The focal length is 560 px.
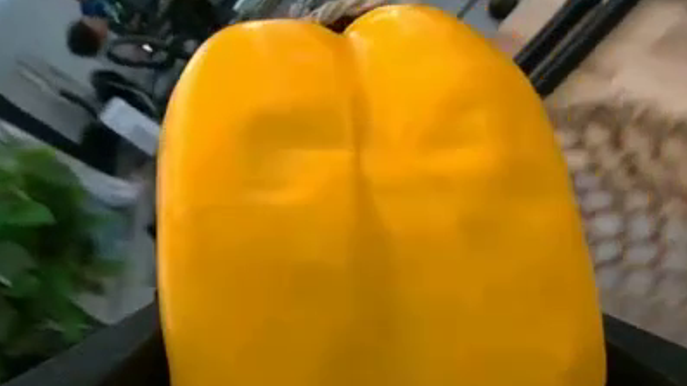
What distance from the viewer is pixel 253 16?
48.06 inches

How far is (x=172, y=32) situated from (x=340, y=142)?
3.710 meters

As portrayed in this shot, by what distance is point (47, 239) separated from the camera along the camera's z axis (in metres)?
0.414

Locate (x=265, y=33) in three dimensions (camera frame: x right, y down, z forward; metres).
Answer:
(-0.012, -0.024, 0.086)

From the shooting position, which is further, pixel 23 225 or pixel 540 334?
pixel 23 225

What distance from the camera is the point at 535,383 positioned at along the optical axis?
0.238ft

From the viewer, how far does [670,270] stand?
37.2cm

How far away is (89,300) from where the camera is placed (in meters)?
0.452

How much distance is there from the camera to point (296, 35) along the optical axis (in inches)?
3.38

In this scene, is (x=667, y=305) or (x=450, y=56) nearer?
(x=450, y=56)

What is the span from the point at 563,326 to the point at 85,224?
45.2 centimetres

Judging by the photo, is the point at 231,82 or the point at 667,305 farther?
the point at 667,305

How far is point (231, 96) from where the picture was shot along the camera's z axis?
3.10 inches

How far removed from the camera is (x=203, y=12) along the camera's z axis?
3466mm

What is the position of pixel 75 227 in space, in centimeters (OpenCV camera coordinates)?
(-21.7, 2.8, 44.0)

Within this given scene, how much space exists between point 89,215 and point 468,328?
0.450m

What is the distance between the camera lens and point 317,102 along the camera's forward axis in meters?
0.079

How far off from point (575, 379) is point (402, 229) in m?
0.030

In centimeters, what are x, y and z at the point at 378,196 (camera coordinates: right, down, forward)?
(0.5, 0.1, 7.6)

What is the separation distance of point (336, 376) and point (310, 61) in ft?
0.146

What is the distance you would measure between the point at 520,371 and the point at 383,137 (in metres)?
0.036
